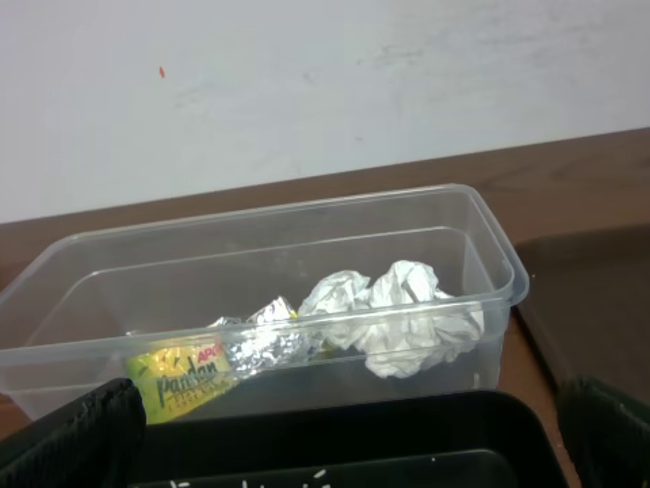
The distance from the camera to the spot at (x=134, y=411) is 98 mm.
The distance between the lens and the spot at (x=447, y=91) is 556 mm.
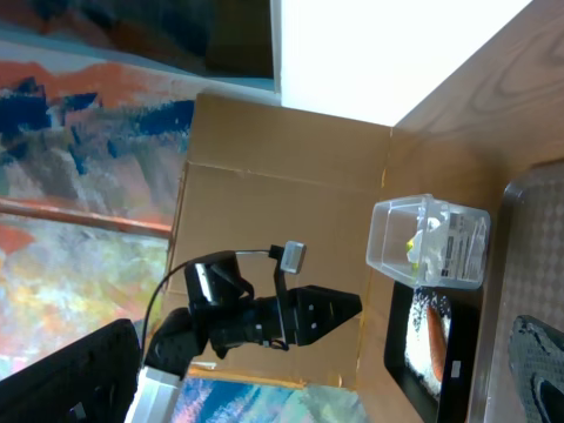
The distance from the camera to the spot at (x=464, y=74) is 674 mm.
The distance between the lens and the spot at (x=89, y=331) is 1152 mm.
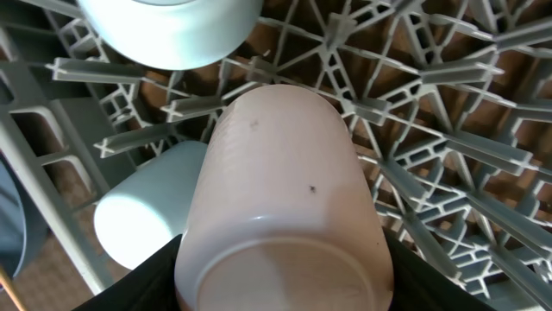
The distance from the camera to the spot at (x=401, y=66) is 207 mm.
The distance between the lens and the spot at (x=316, y=115) is 102 mm.
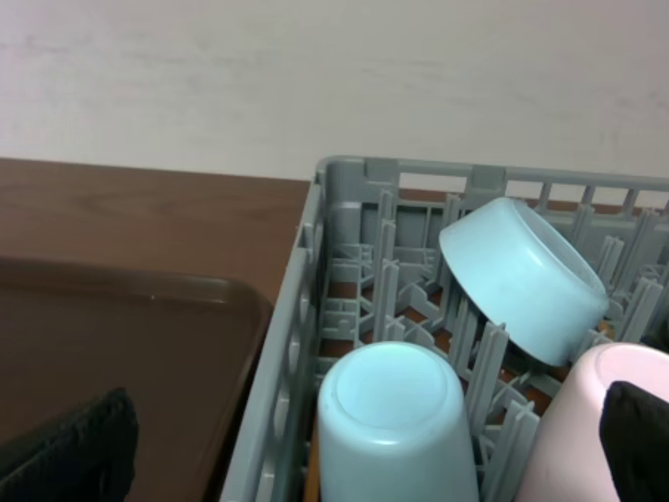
The distance from the camera to the spot at (x=408, y=86) is 549 mm.
The distance between the lens and the spot at (x=511, y=417) is 201 mm.
